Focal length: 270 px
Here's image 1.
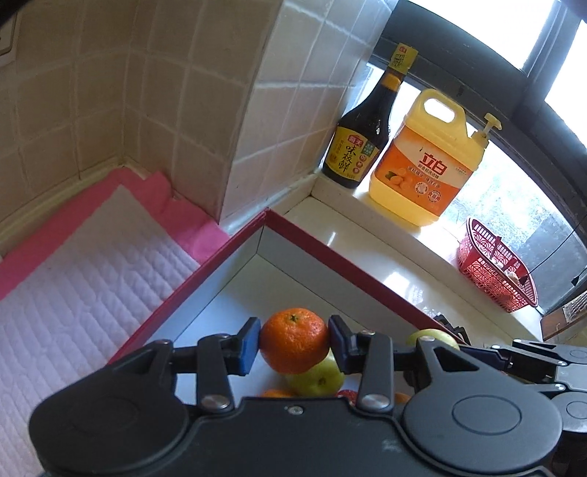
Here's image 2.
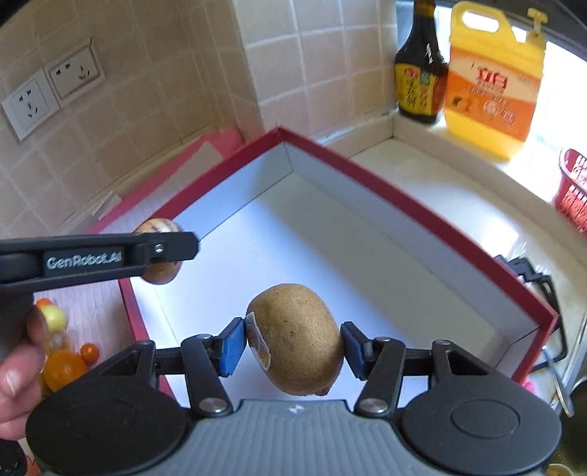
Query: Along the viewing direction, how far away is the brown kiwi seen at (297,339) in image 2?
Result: The brown kiwi seen at (297,339) in image 2 appears at a camera distance of 112 millimeters.
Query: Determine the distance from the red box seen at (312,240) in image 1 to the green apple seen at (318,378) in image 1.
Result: Straight-line distance, the red box seen at (312,240) in image 1 to the green apple seen at (318,378) in image 1: 111 millimeters.
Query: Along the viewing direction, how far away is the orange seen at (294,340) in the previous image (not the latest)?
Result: In camera coordinates, the orange seen at (294,340) in the previous image (not the latest) has a depth of 126 millimeters.
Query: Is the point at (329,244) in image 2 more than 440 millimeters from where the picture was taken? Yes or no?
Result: no
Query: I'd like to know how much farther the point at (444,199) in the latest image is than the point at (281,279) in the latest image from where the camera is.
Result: Subtracting the depth of the point at (281,279) in the latest image from that of the point at (444,199) in the latest image gives 84 millimeters.
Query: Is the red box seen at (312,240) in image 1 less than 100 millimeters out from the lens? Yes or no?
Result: no
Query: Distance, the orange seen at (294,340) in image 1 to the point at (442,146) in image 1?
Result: Between the orange seen at (294,340) in image 1 and the point at (442,146) in image 1, the distance is 375 millimeters.
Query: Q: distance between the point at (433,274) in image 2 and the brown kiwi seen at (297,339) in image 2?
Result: The segment joining the point at (433,274) in image 2 and the brown kiwi seen at (297,339) in image 2 has a length of 150 millimeters.
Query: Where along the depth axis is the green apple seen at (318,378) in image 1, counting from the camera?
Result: In camera coordinates, the green apple seen at (318,378) in image 1 has a depth of 185 millimeters.
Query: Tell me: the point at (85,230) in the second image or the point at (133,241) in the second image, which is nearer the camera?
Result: Between the point at (85,230) in the second image and the point at (133,241) in the second image, the one closer to the camera is the point at (133,241) in the second image.
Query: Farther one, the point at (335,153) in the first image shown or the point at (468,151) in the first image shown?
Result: Of the point at (335,153) in the first image shown and the point at (468,151) in the first image shown, the camera is farther from the point at (335,153) in the first image shown.
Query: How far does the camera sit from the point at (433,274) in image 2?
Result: The estimated depth of the point at (433,274) in image 2 from the camera is 207 millimeters.
